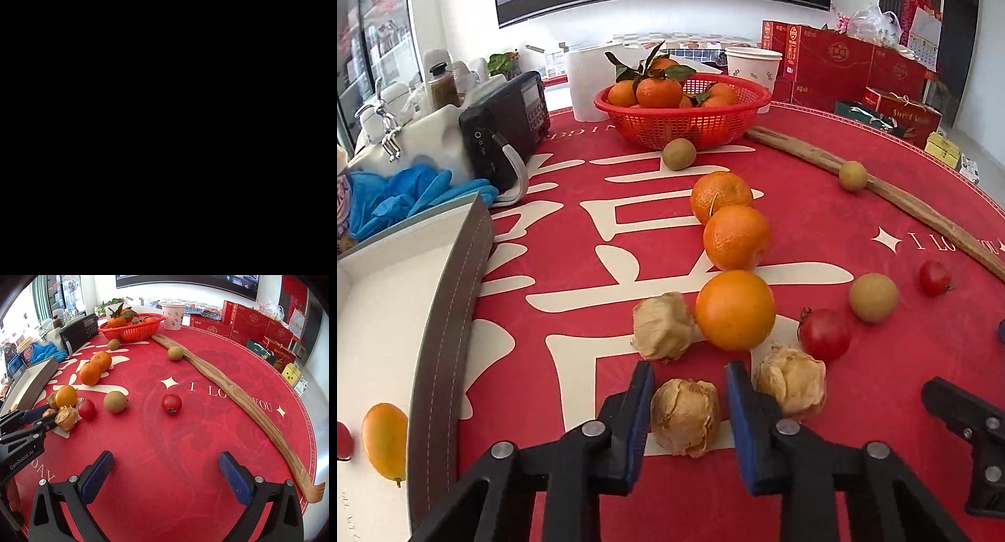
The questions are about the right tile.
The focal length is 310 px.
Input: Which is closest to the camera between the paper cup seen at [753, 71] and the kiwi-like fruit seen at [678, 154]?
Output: the kiwi-like fruit
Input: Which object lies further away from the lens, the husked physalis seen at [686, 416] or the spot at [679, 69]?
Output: the spot at [679, 69]
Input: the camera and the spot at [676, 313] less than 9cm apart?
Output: no
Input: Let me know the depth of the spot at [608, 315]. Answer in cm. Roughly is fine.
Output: 15cm
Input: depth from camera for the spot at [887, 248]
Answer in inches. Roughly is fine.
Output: 7in
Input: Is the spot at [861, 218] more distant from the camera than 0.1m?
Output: yes
